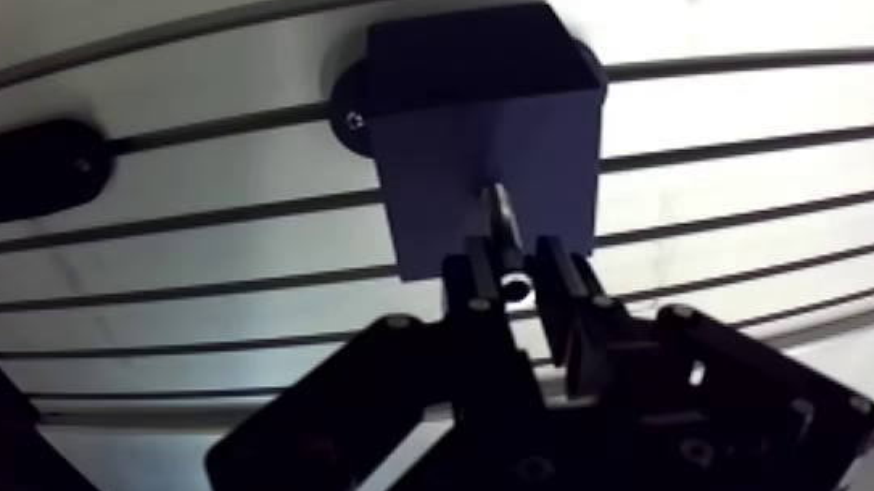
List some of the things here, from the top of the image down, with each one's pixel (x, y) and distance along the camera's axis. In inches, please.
1. dark blue box: [456, 105]; 7.4 in
2. black plastic part: [348, 123]; 10.1 in

